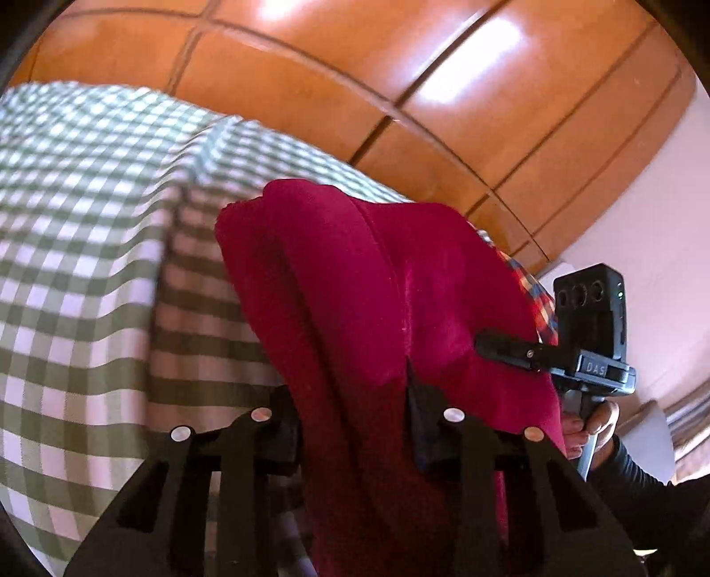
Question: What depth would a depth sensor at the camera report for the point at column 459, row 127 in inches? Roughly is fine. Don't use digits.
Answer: Nineteen inches.

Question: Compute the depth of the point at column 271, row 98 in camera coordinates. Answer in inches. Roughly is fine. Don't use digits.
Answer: Fourteen inches.

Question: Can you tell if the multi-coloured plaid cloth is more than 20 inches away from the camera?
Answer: Yes.

